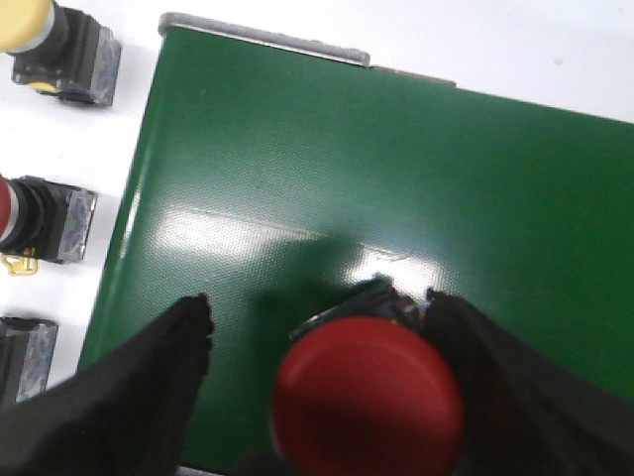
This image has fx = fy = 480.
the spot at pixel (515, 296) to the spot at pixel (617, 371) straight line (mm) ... 42
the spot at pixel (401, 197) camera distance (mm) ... 174
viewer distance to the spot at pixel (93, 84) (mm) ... 228
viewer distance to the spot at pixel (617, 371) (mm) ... 167
